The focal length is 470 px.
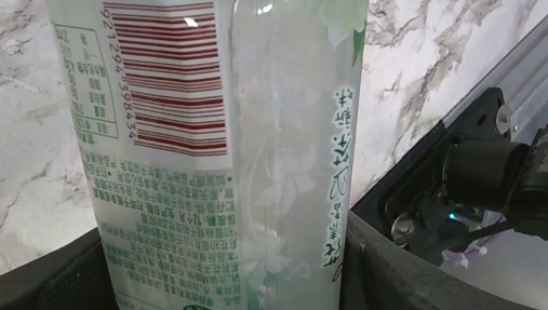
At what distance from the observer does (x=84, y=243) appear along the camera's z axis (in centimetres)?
10.7

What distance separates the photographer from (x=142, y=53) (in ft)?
0.25

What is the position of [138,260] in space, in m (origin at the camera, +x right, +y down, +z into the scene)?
(-0.029, 0.022, 0.098)

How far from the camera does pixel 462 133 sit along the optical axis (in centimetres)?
44.7

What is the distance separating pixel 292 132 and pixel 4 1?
0.616ft

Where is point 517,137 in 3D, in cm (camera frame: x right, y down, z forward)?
(26.7, -1.9, 52.4)

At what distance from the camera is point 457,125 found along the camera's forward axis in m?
0.45

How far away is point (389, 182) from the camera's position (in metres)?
0.40

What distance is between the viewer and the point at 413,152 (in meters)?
0.41

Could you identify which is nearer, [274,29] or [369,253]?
[274,29]

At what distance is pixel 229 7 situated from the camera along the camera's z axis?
72 millimetres

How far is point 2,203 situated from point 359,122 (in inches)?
9.88

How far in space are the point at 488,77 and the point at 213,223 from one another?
0.46 m

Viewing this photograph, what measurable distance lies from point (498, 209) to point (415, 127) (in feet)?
0.31

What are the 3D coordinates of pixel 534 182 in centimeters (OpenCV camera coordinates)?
(19.3, 2.0, 35.3)

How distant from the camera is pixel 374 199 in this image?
1.278 ft

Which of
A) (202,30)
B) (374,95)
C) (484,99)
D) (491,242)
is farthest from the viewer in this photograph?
(491,242)

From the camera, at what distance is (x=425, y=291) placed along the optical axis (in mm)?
84

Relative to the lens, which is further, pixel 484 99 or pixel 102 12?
pixel 484 99

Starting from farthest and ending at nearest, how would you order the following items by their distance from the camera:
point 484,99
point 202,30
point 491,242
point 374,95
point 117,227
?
point 491,242
point 484,99
point 374,95
point 117,227
point 202,30

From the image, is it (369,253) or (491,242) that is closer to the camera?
(369,253)

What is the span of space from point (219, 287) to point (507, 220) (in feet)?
1.17

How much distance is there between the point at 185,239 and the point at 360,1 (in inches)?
2.17
